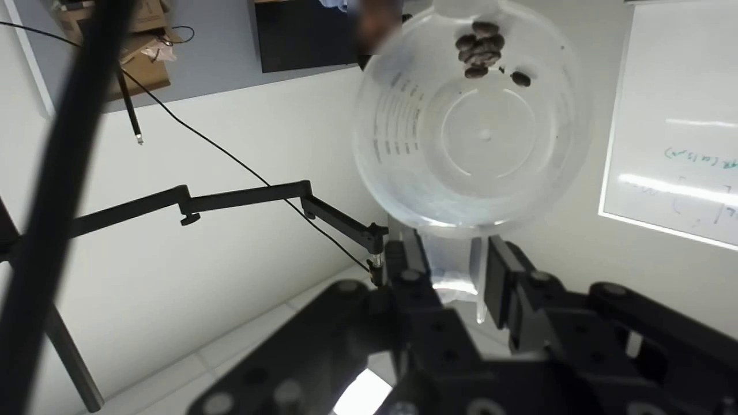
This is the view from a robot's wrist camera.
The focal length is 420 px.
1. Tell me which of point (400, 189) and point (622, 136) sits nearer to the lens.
Point (400, 189).
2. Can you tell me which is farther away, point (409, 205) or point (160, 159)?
Point (160, 159).
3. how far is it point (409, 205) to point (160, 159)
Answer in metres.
2.12 m.
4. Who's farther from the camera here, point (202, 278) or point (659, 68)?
Point (202, 278).
